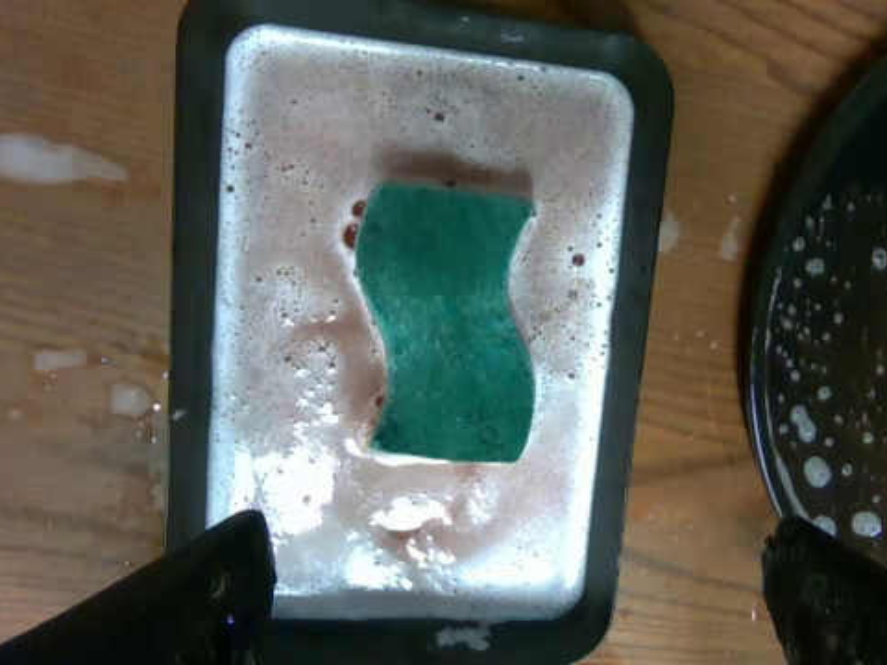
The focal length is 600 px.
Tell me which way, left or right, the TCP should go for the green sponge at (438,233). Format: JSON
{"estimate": "left"}
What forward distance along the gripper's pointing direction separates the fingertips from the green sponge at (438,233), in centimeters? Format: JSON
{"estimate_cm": 16.6}
